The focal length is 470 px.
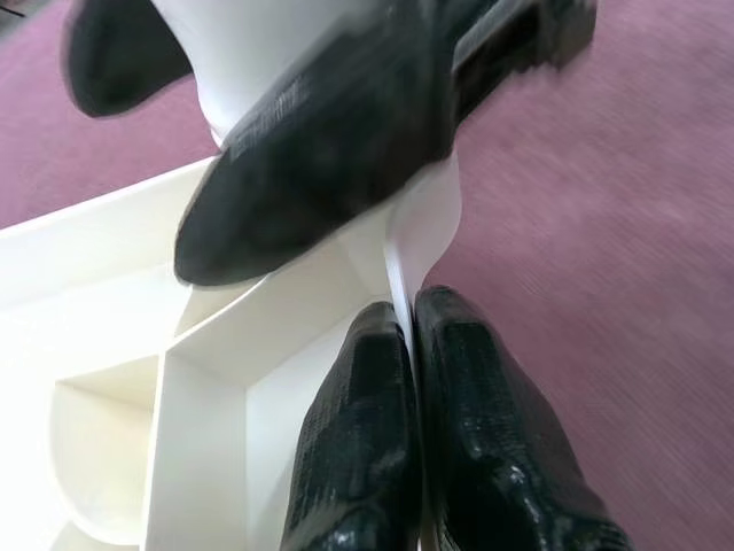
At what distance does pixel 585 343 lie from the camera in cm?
14.4

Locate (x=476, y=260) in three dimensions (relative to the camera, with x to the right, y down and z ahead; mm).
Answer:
(39, -6, 173)

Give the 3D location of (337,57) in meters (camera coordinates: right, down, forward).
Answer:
(-0.005, -0.032, 0.070)

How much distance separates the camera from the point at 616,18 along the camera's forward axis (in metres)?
0.212

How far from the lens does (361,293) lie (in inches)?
5.68

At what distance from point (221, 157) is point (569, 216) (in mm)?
131

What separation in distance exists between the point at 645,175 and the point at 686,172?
13 millimetres

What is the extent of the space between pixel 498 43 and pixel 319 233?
42 mm

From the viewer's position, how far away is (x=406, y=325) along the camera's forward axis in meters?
0.084

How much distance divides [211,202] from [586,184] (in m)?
0.142

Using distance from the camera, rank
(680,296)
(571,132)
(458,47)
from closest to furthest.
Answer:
(458,47) → (680,296) → (571,132)

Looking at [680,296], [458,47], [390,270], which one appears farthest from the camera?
[680,296]

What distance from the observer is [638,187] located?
166mm

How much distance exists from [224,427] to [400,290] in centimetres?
8.3

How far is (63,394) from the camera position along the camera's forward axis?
15.5 centimetres

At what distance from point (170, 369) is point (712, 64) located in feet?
0.744

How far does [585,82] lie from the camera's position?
0.654 ft

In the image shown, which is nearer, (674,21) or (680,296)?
(680,296)

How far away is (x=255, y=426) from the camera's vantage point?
14.7cm

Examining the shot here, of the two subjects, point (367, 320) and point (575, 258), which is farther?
point (575, 258)

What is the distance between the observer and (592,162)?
0.584 feet

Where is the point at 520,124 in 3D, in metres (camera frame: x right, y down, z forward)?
(0.064, -0.064, 0.199)

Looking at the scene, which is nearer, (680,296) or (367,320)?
(367,320)
